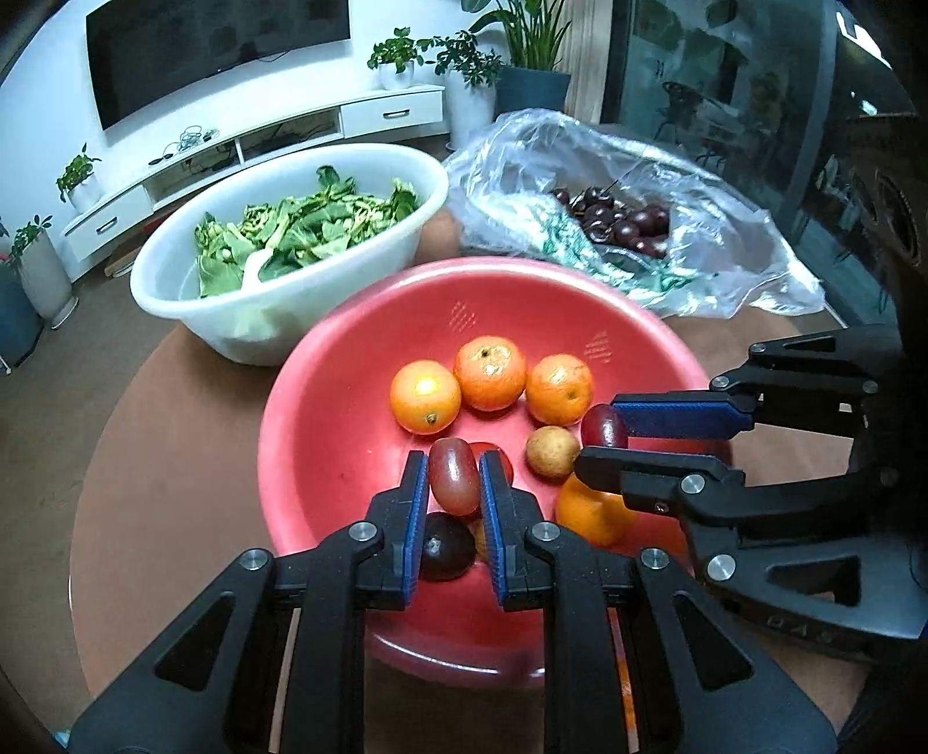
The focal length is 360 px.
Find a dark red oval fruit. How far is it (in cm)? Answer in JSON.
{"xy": [452, 467], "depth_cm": 13.7}
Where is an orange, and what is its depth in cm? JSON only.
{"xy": [423, 391], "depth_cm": 18.5}
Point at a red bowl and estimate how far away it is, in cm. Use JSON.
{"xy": [333, 446], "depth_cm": 16.6}
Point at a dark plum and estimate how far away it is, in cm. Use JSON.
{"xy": [449, 551], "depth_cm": 14.5}
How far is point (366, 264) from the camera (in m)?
0.19
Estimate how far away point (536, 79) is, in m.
1.54
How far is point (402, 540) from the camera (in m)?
0.08
